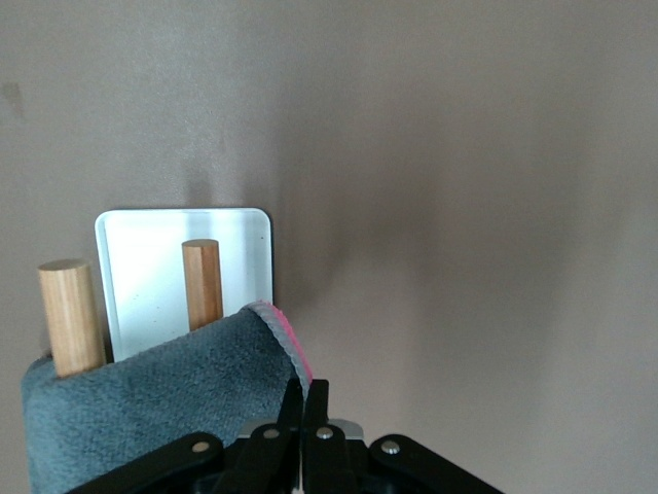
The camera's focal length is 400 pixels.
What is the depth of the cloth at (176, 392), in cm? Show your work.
Actual size ≈ 10.0 cm
Opposite edges: (26, 432), (304, 359)
Size in the image = √((304 - 26)² + (432 - 359)²) = 287 px
Distance = focal length × actual size / size in the image = 400 × 10.0 / 287 = 13.9 cm
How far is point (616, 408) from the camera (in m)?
0.355
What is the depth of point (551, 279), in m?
0.311
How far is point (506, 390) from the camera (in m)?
0.330
